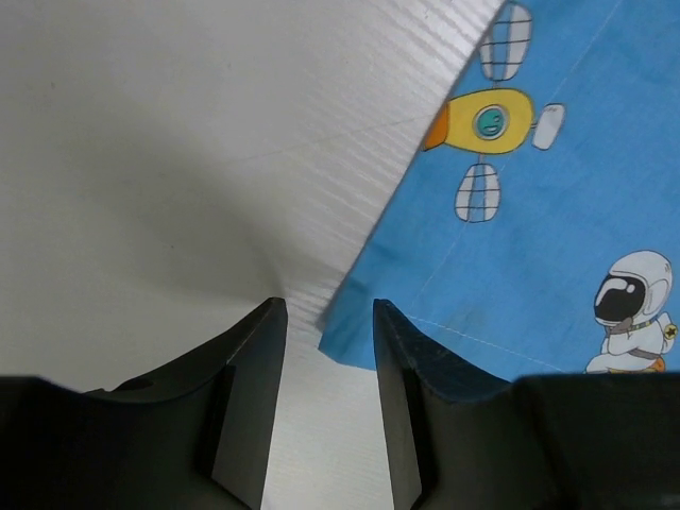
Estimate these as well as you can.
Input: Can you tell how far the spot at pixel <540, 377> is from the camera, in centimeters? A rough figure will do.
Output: That's 3 centimeters.
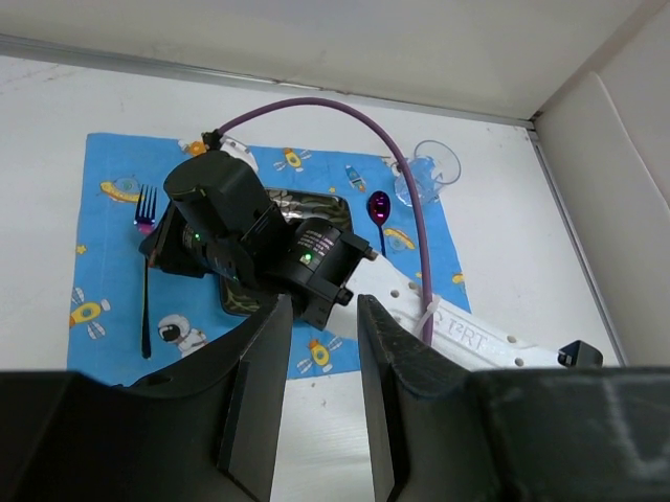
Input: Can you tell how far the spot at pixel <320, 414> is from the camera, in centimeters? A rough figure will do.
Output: That's 51 centimeters.
